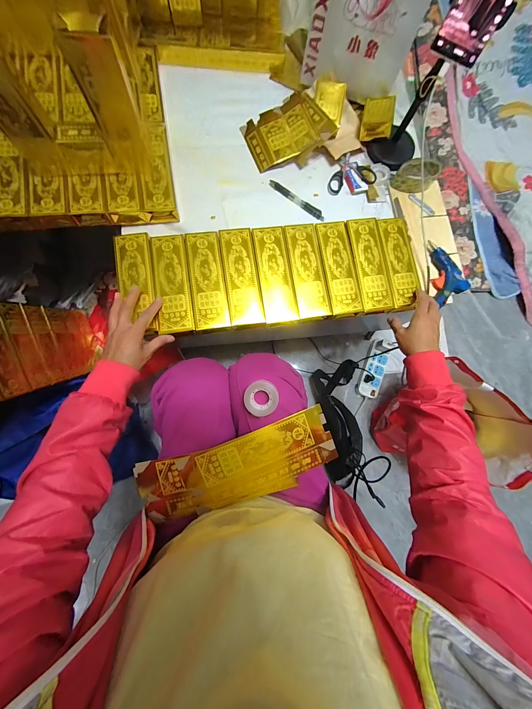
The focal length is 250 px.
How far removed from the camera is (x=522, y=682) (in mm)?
145

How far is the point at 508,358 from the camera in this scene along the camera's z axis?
91.7 cm

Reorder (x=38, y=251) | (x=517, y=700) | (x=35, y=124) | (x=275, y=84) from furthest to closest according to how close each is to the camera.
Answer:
(x=38, y=251) > (x=275, y=84) > (x=35, y=124) > (x=517, y=700)

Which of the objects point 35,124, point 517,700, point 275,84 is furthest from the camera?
point 275,84

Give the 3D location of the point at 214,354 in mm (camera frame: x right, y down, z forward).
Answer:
(-174, -1, 845)

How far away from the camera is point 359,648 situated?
178mm

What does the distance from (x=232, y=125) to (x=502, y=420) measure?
1018 millimetres

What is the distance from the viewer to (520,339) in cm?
93.9

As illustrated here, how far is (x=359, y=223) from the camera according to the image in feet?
1.67

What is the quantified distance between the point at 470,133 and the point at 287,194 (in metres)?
0.99

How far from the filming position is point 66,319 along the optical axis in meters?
0.73

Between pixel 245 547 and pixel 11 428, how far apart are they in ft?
2.35

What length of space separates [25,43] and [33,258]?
0.46 metres

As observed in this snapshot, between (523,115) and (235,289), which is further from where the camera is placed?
(523,115)

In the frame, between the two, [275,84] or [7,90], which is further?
[275,84]

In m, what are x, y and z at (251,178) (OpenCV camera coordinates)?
(-0.032, -0.386, 0.550)

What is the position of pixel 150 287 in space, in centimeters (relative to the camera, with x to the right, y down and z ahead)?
(-21.7, -12.5, 46.9)

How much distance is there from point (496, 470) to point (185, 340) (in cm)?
90.1

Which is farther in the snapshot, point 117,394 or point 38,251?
point 38,251

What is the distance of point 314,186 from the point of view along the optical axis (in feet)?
1.84

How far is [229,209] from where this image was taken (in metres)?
0.54

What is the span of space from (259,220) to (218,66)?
14.88 inches

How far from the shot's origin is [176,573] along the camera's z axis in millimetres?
231
